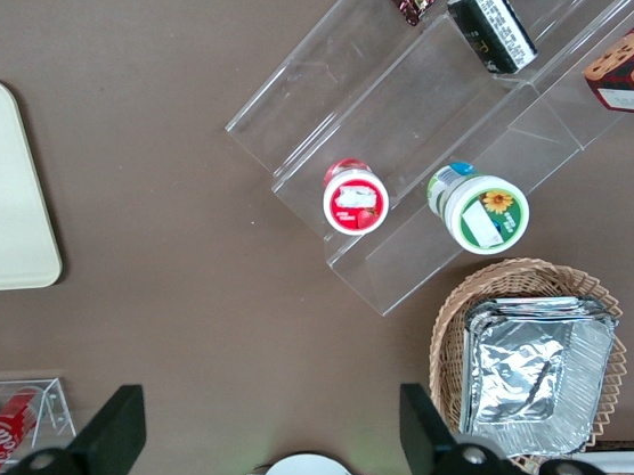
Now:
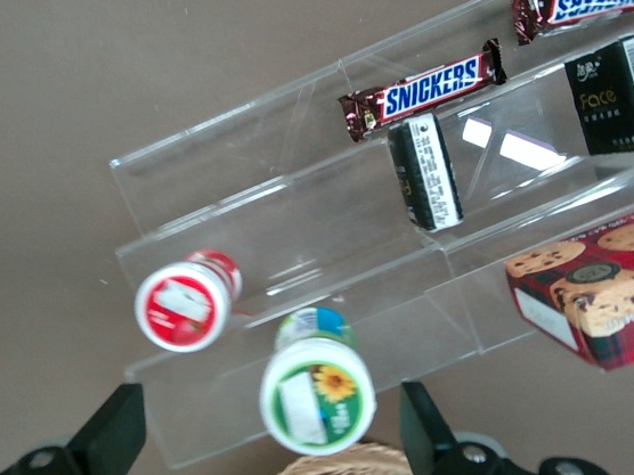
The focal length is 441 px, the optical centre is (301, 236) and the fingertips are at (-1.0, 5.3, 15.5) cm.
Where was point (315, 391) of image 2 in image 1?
[487, 211]
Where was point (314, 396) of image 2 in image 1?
[488, 214]
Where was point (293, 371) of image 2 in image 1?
[469, 204]
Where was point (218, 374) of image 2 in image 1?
[392, 240]
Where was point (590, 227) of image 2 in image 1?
out of view
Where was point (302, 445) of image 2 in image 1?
[489, 248]
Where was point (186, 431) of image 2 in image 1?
[384, 286]
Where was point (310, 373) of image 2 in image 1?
[480, 200]
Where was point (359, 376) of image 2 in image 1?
[513, 189]
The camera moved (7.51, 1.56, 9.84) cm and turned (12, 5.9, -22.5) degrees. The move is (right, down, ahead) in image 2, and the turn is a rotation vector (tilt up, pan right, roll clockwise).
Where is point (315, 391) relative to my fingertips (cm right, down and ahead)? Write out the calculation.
Match in image 1: (487, 211)
Lens distortion: small
With the camera's turn undone = (487, 211) rotated by (-12, -5.9, 22.5) degrees = (418, 365)
Parallax in x = 418 - 315 = 103 px
Pixels from centre = 418 - 301 = 117 px
Depth = (focal length × move right - pixels from centre × move ahead) / parallax = (441 × 7.51 - 117 × 9.84) / 103 = (3311.91 - 1151.28) / 103 = 2160.63 / 103 = 21.0 cm
Right of the camera = (x - centre x) × depth / focal length = (315 - 301) × 21.0 / 441 = 0.7 cm
Down from the camera = (y - centre y) × depth / focal length = (391 - 236) × 21.0 / 441 = 7.4 cm
From the fingertips = (right, down, depth) - fingertips = (0.7, 7.4, 21.0) - (-1.0, 5.3, 15.5) = (1.7, 2.1, 5.5) cm
Between the fingers? no
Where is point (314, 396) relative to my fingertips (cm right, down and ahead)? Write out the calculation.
Match in image 1: (488, 214)
Lens distortion: small
With the camera's turn undone = (488, 214) rotated by (-12, -5.9, 22.5) degrees = (418, 368)
Parallax in x = 418 - 314 = 104 px
Pixels from centre = 418 - 301 = 117 px
Depth = (focal length × move right - pixels from centre × move ahead) / parallax = (441 × 7.51 - 117 × 9.84) / 104 = (3311.91 - 1151.28) / 104 = 2160.63 / 104 = 20.8 cm
Right of the camera = (x - centre x) × depth / focal length = (314 - 301) × 20.8 / 441 = 0.6 cm
Down from the camera = (y - centre y) × depth / focal length = (396 - 236) × 20.8 / 441 = 7.5 cm
From the fingertips = (right, down, depth) - fingertips = (0.6, 7.5, 20.8) - (-1.0, 5.3, 15.5) = (1.6, 2.2, 5.3) cm
Between the fingers? no
